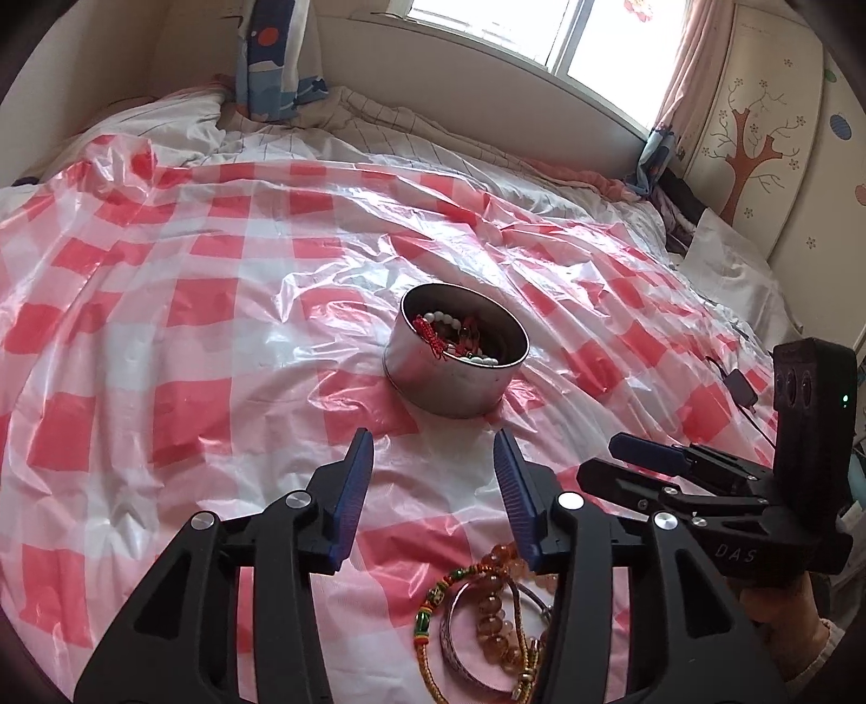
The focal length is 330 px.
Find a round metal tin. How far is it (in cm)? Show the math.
Position in the image: (448, 384)
Edge pixels: (395, 319), (509, 383)
Span in pixels = √((509 - 395)² + (383 - 319)²) = 131 px
True span ≈ 8.7 cm
Distance from the camera = focal length · true span / span in pixels = 330 · 8.7 / 131 = 21.9 cm
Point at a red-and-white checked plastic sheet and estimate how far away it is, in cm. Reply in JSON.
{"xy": [189, 324], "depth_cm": 19.5}
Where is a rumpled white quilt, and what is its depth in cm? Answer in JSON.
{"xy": [378, 135], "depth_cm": 75.5}
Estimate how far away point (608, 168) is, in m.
1.10
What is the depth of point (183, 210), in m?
0.32
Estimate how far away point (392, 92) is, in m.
0.78
